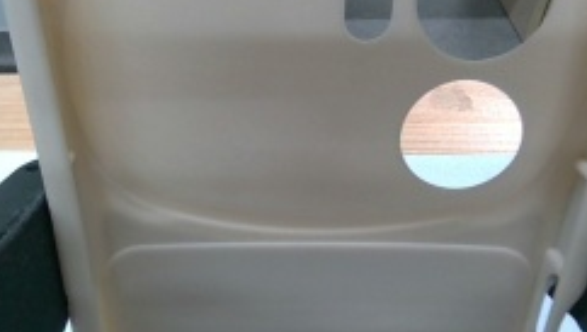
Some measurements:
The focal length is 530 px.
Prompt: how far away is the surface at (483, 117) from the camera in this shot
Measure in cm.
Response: Approximately 29.9 cm

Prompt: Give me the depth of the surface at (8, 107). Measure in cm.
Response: Approximately 32.2 cm

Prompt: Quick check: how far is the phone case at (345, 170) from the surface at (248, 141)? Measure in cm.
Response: Approximately 1.4 cm

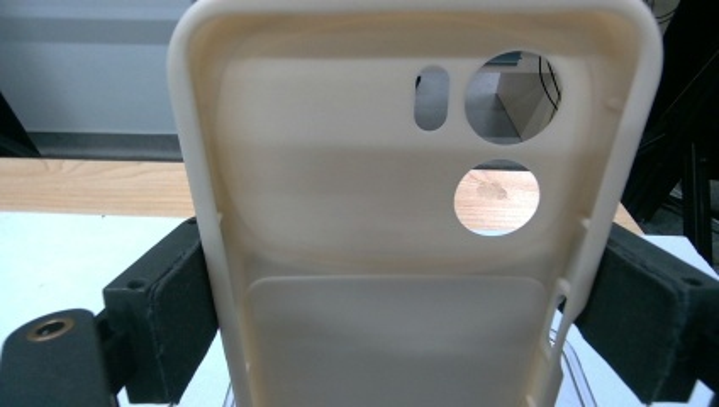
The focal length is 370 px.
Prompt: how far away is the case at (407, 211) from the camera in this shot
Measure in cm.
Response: Approximately 7.5 cm

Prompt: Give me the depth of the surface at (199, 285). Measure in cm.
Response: Approximately 7.7 cm

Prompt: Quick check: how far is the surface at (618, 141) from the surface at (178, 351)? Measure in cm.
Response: Approximately 9.0 cm

